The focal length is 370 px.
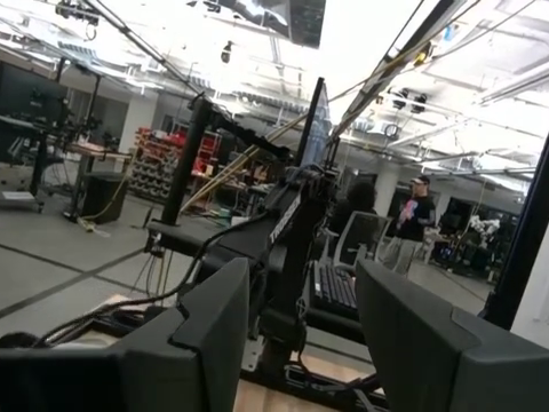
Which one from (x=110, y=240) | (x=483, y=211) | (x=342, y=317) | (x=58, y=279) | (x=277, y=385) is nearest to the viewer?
(x=277, y=385)

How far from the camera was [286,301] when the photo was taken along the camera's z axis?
2.215 feet

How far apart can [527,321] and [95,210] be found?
477.7 centimetres

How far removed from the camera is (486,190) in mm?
5086

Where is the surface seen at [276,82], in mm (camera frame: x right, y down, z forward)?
(21, -1666, 5037)

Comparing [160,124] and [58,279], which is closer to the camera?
[58,279]

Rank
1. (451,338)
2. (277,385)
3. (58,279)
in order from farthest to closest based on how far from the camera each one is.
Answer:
(58,279)
(277,385)
(451,338)

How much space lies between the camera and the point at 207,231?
45.84 inches

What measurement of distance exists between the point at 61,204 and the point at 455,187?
517.0cm

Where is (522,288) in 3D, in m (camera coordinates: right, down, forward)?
(0.423, 0.142, 0.632)

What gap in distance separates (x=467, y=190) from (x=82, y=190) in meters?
4.945

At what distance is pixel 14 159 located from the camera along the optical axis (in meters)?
4.279

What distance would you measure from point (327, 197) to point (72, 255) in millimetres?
3256

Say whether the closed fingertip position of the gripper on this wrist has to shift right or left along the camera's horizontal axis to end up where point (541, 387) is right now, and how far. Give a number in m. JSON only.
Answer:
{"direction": "right", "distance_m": 0.022}

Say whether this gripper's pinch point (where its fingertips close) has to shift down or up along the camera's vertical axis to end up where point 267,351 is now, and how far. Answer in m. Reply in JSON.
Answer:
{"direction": "down", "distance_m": 0.259}

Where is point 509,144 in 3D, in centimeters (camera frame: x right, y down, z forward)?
(306.7, -79.9, 484.9)

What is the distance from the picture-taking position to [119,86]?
4.889 m

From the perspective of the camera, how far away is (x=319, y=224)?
0.633 metres

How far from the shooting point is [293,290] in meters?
0.669

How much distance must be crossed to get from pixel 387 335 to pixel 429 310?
0.048 ft

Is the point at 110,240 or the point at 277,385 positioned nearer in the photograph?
the point at 277,385

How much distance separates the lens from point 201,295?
79mm

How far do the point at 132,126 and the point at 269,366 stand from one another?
194.73 inches

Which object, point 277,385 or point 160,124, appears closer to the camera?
point 277,385

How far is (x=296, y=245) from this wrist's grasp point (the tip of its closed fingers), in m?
0.545

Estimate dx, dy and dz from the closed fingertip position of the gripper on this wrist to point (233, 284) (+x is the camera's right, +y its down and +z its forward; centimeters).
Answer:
(-1.8, -0.2, -2.4)

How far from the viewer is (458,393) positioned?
5.8 centimetres
